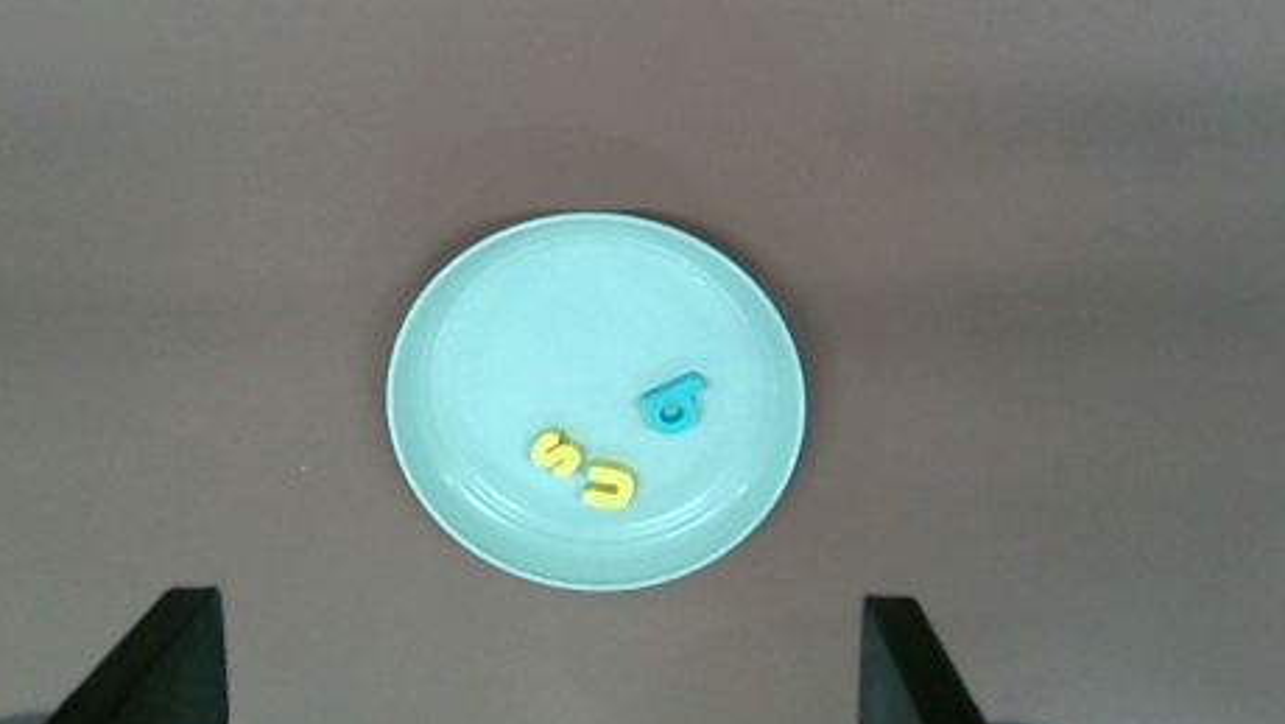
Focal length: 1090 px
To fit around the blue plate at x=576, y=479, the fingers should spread 7.7 inches.
